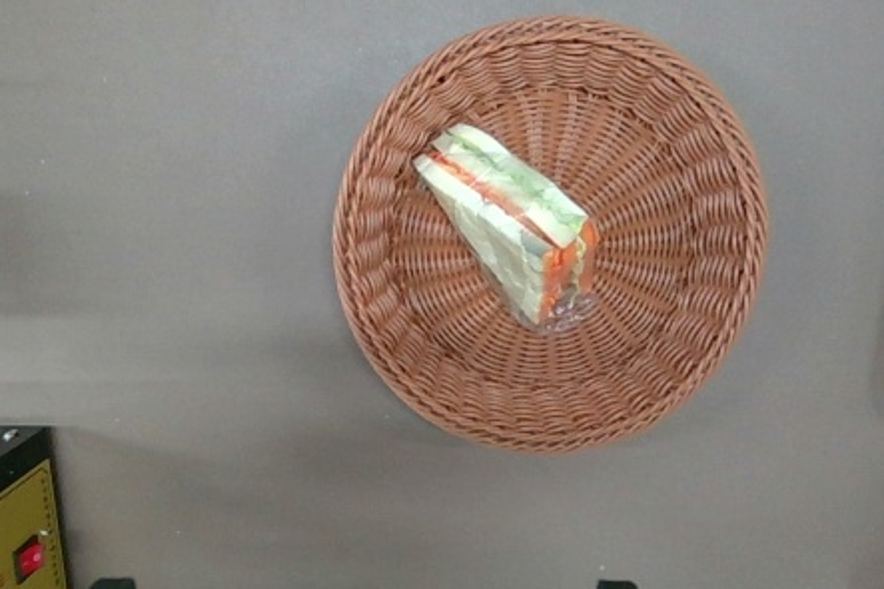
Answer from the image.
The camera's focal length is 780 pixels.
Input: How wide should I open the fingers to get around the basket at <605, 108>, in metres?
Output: About 0.292 m.
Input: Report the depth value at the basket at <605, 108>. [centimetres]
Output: That's 54.3 cm.
